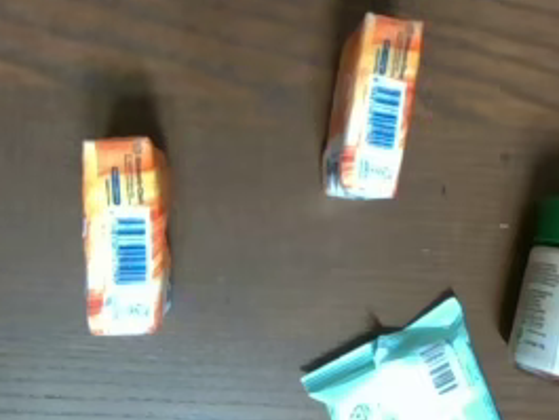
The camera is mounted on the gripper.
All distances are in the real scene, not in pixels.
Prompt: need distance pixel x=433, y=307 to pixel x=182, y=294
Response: 123 mm

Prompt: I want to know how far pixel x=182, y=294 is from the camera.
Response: 321 mm

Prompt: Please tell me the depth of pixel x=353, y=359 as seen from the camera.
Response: 324 mm

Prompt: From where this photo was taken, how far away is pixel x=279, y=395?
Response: 328 mm

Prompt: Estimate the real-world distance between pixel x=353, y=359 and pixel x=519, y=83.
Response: 165 mm

